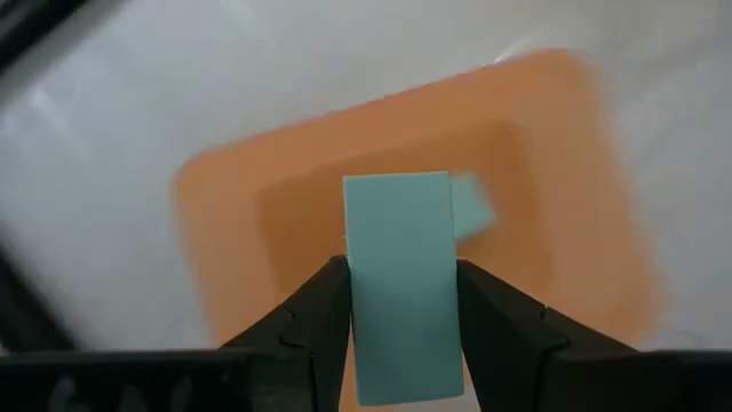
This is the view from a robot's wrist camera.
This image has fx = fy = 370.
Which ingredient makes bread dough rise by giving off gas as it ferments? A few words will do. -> Yeast
Find which of the orange bin at (x=572, y=229) and the mint-teal block at (x=398, y=285) lies farther from the camera. -> The orange bin is further away.
Give me the depth of pixel (x=675, y=210). -> Somewhere near 214 mm.
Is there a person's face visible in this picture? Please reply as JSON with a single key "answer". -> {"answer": "no"}
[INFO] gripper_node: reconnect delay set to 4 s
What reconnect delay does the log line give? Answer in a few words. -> 4 s
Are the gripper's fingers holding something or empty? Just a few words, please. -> Holding something
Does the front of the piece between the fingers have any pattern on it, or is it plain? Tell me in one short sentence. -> Its front is plain, with no pattern or markings.
camera to pixel (x=112, y=298) distance pls -> 229 mm.
